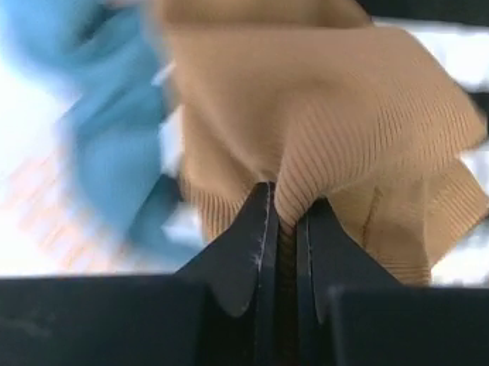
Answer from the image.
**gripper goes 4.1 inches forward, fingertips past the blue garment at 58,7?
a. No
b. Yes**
b

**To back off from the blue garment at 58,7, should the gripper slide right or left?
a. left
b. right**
b

